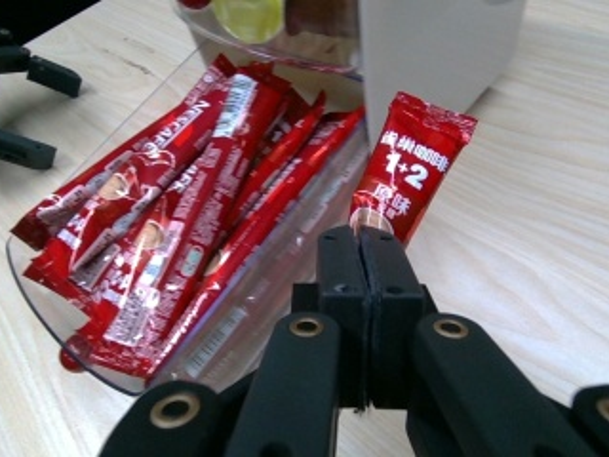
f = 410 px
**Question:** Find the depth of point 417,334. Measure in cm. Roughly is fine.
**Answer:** 7 cm

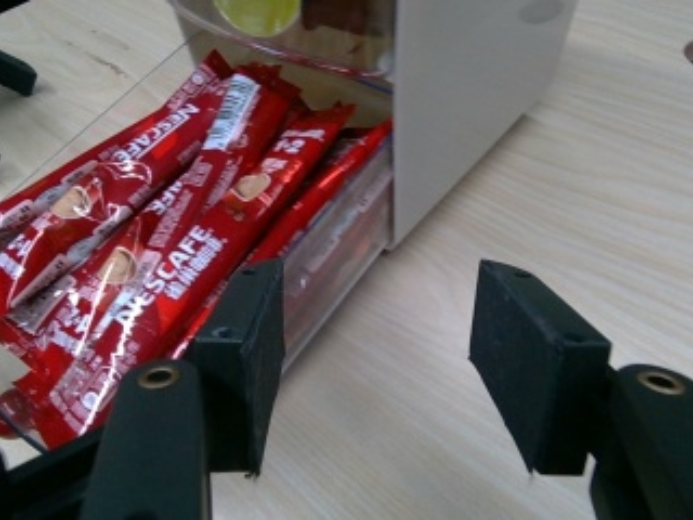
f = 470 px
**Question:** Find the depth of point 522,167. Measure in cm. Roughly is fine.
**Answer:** 27 cm

